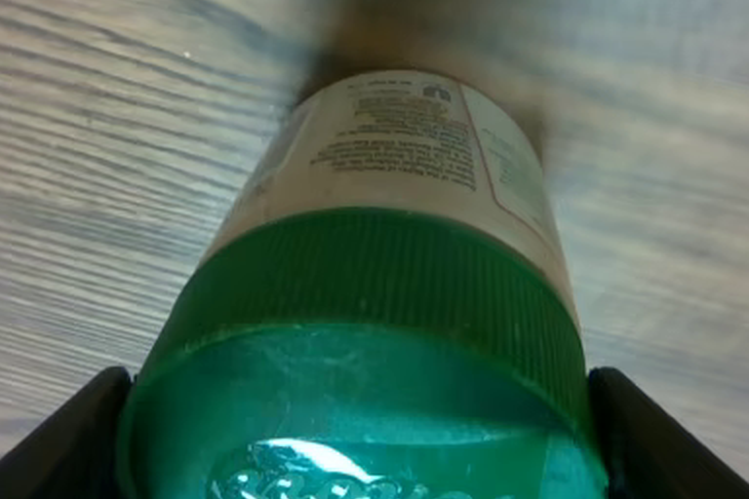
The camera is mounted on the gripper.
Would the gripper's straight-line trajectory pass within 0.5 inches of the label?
no

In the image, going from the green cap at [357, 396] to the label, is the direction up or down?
up

